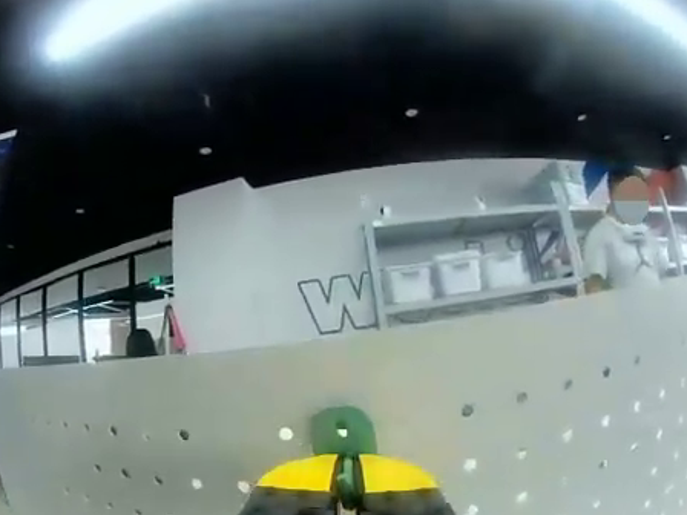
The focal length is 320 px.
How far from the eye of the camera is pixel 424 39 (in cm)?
166.1

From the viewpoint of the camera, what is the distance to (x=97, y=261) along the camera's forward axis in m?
3.507

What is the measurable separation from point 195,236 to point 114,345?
7.046 ft

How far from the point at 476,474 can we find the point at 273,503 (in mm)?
93

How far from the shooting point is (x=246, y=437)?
0.119m

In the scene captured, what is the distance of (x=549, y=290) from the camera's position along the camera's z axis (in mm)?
2093

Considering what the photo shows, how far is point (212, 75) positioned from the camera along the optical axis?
1.734 meters

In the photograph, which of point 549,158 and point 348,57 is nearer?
point 348,57

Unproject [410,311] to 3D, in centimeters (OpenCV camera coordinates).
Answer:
(42.3, 33.9, 200.4)

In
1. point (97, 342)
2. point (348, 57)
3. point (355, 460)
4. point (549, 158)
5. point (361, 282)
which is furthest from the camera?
point (97, 342)

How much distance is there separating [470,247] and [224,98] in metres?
2.255

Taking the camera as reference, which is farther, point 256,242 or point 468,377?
point 256,242

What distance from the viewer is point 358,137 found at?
8.383 ft

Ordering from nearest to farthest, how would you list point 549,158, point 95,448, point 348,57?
point 95,448 → point 348,57 → point 549,158

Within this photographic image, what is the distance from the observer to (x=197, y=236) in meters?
2.732

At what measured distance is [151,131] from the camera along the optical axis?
6.600ft

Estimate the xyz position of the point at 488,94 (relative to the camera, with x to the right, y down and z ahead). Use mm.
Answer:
(1105, -1311, 2128)

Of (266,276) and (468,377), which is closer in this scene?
(468,377)

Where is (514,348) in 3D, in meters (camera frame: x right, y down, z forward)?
(0.072, 0.036, 0.119)

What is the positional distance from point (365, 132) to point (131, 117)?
181.4cm

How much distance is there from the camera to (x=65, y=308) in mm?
3480

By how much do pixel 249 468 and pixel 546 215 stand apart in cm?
277.0

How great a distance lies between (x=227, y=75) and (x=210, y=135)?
0.605 meters
